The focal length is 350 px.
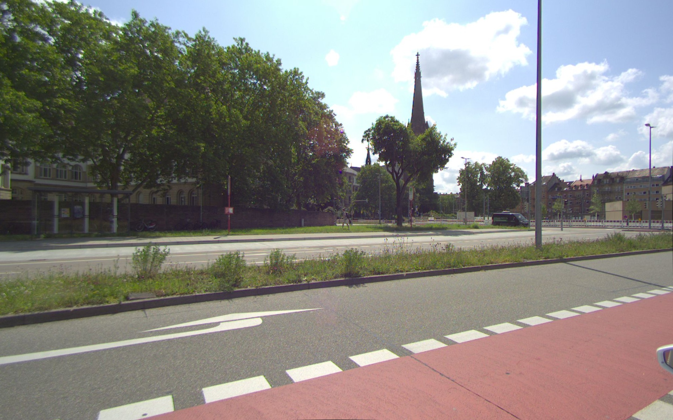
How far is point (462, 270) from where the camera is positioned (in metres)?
8.55

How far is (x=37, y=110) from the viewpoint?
21432mm

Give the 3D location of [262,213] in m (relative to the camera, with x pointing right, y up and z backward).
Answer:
(-9.24, -0.12, -41.34)

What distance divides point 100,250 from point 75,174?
2368 inches

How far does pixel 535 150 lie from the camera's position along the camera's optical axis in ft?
40.5

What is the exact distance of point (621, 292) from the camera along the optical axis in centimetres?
643

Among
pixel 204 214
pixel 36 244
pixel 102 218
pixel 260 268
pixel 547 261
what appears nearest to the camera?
pixel 260 268

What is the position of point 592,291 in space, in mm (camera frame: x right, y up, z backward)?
(4859, -1460, -6628)

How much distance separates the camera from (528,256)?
10590 millimetres

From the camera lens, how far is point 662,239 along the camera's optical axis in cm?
1527

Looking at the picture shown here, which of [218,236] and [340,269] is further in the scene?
[218,236]

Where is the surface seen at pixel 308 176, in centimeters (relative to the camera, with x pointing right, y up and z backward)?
(-369, 422, -4220)

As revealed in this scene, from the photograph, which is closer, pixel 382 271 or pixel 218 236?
pixel 382 271

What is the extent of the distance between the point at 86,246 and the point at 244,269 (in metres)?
12.3

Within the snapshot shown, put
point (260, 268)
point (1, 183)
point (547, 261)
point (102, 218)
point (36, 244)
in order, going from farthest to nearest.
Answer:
point (1, 183) > point (102, 218) > point (36, 244) > point (547, 261) > point (260, 268)

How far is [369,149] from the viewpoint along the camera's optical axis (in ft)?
115

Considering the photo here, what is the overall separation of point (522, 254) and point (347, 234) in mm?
12998

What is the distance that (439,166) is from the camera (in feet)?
111

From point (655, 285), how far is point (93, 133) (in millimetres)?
32385

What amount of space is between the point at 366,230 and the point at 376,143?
11.7 metres

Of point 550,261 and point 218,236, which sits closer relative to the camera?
point 550,261

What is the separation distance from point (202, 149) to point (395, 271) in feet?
76.6

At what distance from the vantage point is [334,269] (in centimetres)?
762
